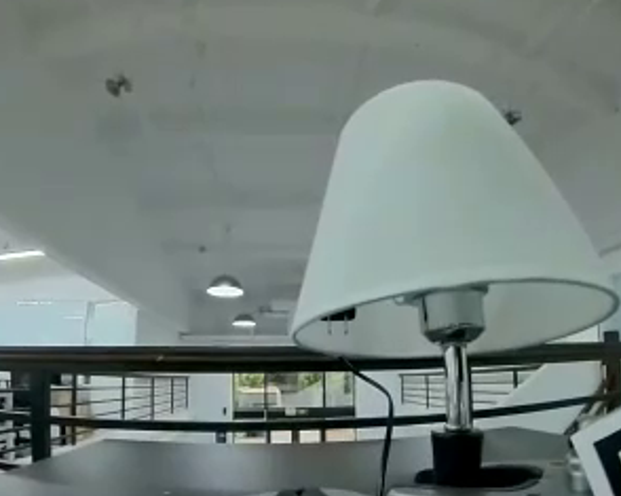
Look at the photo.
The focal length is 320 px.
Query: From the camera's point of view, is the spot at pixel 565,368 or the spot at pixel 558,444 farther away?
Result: The spot at pixel 565,368
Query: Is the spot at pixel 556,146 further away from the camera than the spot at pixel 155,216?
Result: No
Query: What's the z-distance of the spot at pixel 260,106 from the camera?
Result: Roughly 3.39 m
